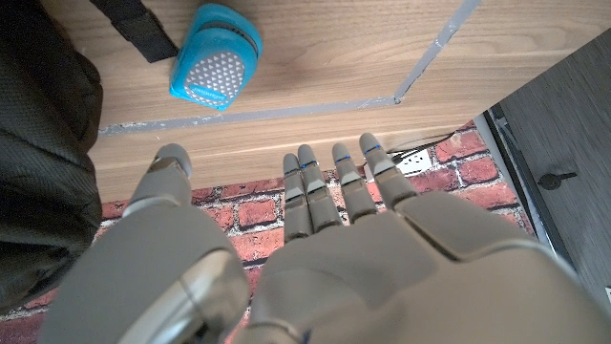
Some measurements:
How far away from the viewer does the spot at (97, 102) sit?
Somewhere near 18.0 cm.
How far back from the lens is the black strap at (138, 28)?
Roughly 15.1 cm from the viewpoint.
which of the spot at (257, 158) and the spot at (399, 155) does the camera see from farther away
The more distant is the spot at (399, 155).
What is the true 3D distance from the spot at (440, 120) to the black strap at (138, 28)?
Approximately 44.6 cm.
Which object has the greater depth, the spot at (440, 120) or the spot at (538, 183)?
It would be the spot at (538, 183).
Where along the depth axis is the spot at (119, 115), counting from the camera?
That's 23.5 cm.
